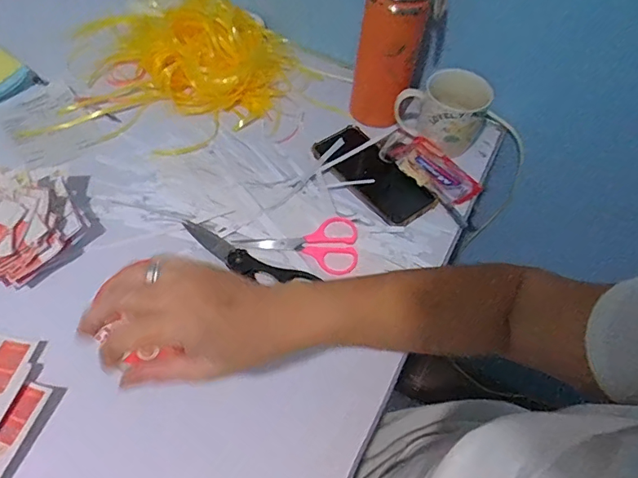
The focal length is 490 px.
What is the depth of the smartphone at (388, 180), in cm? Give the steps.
Opposite edges: (328, 136), (418, 217)
Actual size across the line of sight: about 15.6 cm
Size in the image = sqrt((418 - 328)^2 + (217 - 136)^2) = 121 px
Distance = focal length * actual size / size in the image = 490 * 15.6 / 121 = 63.2 cm
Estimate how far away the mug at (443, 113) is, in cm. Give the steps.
Opposite edges: (401, 91), (478, 136)
Actual size across the line of sight: about 11.8 cm
Size in the image = sqrt((478 - 401)^2 + (136 - 91)^2) = 89 px
Distance = focal length * actual size / size in the image = 490 * 11.8 / 89 = 65.0 cm
